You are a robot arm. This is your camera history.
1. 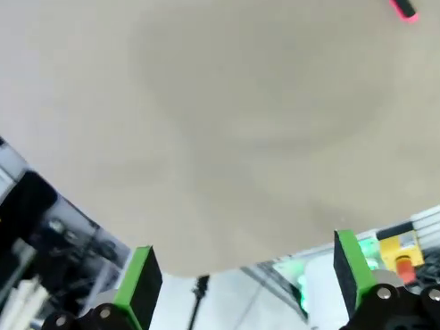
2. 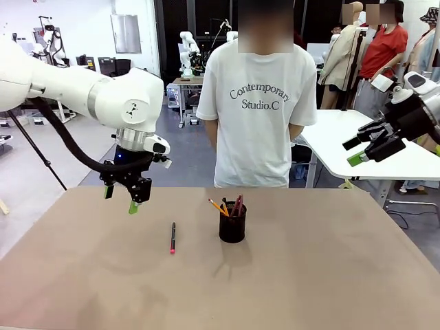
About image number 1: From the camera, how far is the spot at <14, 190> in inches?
51.1
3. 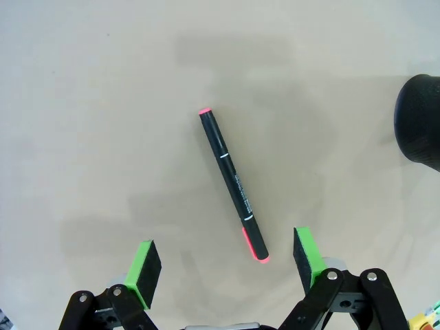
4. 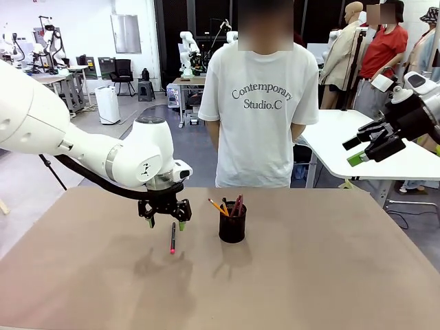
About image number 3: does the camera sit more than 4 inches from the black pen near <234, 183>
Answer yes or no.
yes
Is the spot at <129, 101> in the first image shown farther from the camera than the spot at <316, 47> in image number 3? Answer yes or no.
yes
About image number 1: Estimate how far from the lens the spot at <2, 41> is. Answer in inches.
11.2
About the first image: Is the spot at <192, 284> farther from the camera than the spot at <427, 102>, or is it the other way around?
spot at <192, 284>
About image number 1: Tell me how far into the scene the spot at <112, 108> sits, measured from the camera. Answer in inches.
12.6
